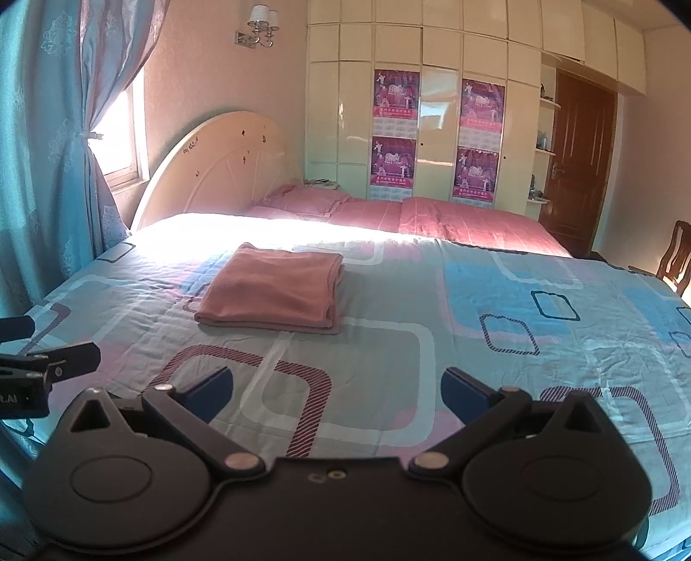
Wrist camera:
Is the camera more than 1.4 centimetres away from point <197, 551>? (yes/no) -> Yes.
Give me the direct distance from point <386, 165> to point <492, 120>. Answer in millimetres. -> 1110 millimetres.
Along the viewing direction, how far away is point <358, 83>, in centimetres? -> 239.9 centimetres.
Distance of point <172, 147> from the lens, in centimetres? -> 120.7 centimetres.
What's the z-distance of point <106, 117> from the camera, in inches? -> 31.5 inches.
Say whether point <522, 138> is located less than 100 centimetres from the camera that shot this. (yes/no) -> No.
